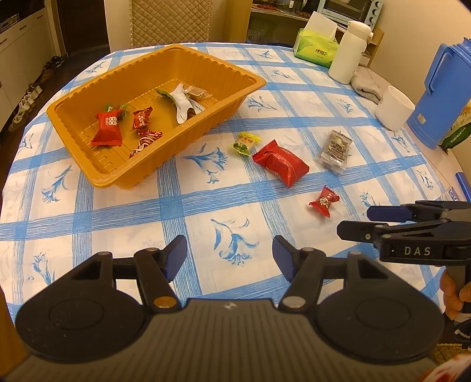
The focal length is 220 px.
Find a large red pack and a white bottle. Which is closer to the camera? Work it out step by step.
Large red pack: at (280, 166), depth ≈ 26.2 cm
White bottle: at (348, 53), depth ≈ 42.2 cm
Depths: 26.2 < 42.2
Answer: large red pack
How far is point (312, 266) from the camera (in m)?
0.082
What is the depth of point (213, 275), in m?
0.207
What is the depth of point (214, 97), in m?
0.358
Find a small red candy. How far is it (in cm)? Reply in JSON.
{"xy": [323, 201], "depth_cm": 25.2}
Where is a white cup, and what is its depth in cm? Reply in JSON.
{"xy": [394, 107], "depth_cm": 36.1}
